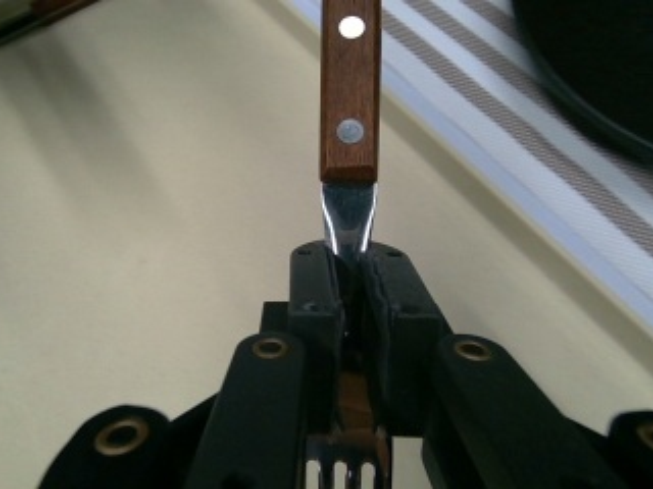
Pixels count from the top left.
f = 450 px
how far away is the brown wooden handle located at x=347, y=90 from the camera in this shot
0.081 m
Pixel x=149, y=404 vs pixel x=341, y=461: how much deeper into the scene is the first?
0.090 m
Give the range difference of pixel x=80, y=64 relative to pixel x=329, y=274.
0.148 m
Pixel x=27, y=109 is it farther from camera than pixel x=405, y=406?
yep
What's the range from the camera to pixel x=462, y=453?
0.062 m
Kindly provide the distance between pixel x=149, y=404 and the brown wooden handle located at x=347, y=90.
0.142 m
I need the actual distance from pixel x=27, y=109 to pixel x=341, y=461, not the on-screen one.
0.243 m
